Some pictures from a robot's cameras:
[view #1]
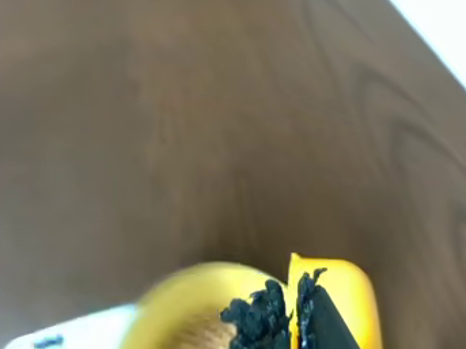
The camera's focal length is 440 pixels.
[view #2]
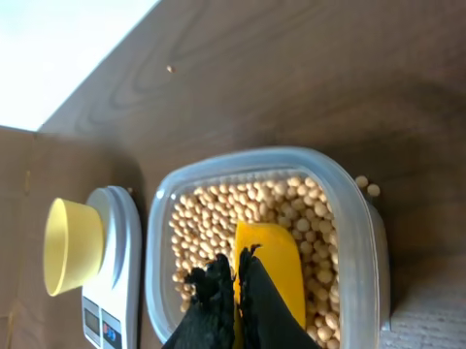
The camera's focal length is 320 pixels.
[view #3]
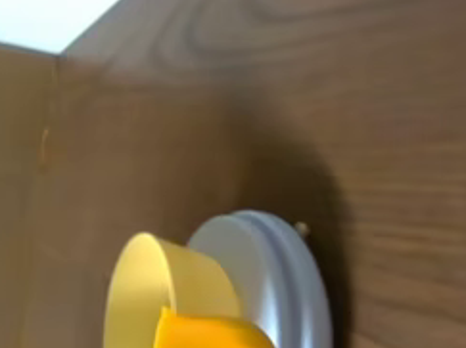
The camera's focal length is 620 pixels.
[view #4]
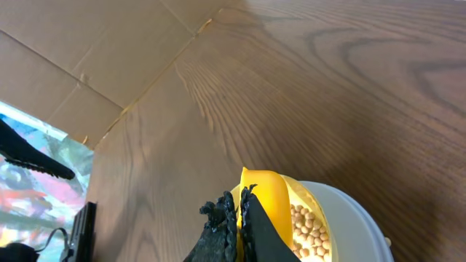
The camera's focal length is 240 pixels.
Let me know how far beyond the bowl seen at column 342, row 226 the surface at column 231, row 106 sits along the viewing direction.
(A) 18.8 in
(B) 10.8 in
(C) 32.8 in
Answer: B
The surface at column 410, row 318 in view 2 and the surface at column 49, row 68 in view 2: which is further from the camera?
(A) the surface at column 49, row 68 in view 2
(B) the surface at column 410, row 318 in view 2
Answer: A
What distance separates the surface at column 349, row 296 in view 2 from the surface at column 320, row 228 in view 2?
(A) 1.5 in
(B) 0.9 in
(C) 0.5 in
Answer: A
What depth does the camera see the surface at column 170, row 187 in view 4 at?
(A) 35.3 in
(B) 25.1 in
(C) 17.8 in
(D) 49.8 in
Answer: C
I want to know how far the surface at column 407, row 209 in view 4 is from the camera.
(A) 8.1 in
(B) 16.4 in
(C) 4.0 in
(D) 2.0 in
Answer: A
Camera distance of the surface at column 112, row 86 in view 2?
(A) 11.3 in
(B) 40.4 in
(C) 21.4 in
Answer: C
